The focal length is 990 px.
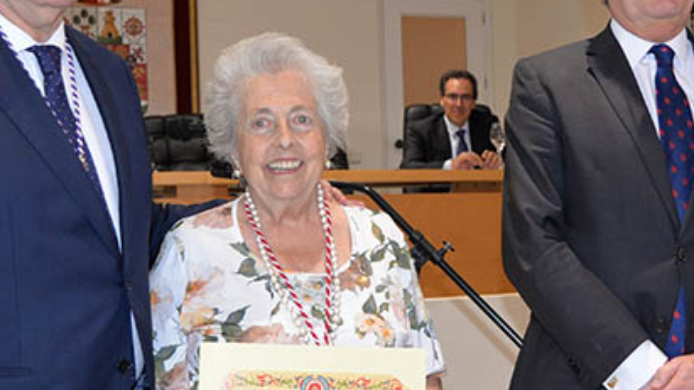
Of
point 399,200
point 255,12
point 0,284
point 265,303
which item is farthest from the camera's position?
point 255,12

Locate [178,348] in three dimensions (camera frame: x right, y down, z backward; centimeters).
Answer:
(-28, 25, -164)

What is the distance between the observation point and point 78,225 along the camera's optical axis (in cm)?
142

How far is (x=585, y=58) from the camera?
6.16 ft

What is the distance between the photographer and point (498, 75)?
30.6 feet

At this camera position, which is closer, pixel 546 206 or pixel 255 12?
pixel 546 206

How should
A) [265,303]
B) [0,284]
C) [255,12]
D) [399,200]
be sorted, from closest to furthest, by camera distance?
[0,284], [265,303], [399,200], [255,12]

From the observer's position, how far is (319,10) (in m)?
8.91

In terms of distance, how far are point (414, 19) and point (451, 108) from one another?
2.99 metres

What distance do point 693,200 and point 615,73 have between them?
0.29 m

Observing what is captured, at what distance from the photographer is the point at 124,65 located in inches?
69.3

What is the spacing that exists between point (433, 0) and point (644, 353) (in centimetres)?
785

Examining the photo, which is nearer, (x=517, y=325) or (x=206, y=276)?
(x=206, y=276)

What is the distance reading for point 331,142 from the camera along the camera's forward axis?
1785 millimetres

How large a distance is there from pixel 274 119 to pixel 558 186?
1.76 ft

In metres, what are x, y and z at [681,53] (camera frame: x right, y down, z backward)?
(0.65, -0.28, -1.90)

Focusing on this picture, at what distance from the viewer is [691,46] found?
1.93 meters

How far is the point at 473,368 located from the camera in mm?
3899

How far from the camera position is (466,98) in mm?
6406

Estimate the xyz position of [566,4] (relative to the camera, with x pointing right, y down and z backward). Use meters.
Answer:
(1.86, -1.61, -8.35)

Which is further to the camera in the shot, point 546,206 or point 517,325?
point 517,325

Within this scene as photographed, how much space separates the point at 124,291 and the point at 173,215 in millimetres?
370

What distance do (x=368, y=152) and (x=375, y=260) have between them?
726 centimetres
